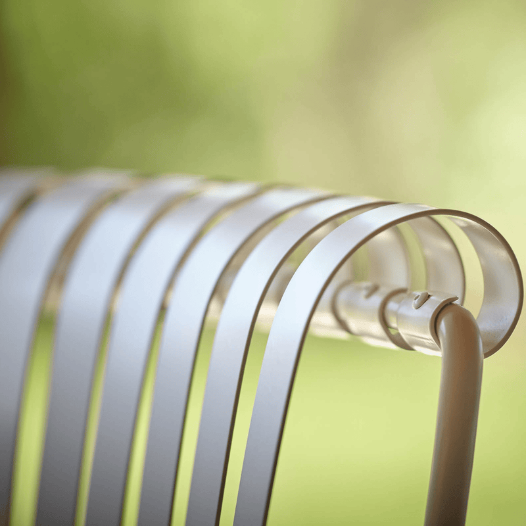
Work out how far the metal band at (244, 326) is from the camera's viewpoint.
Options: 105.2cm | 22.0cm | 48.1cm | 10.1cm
48.1cm
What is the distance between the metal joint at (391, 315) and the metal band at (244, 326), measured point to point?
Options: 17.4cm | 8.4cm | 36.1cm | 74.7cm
8.4cm
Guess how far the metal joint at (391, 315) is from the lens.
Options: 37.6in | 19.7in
19.7in
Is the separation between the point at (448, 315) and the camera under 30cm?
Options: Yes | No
No
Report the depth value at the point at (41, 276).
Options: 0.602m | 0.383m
0.602m
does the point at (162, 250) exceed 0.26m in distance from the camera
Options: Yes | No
Yes
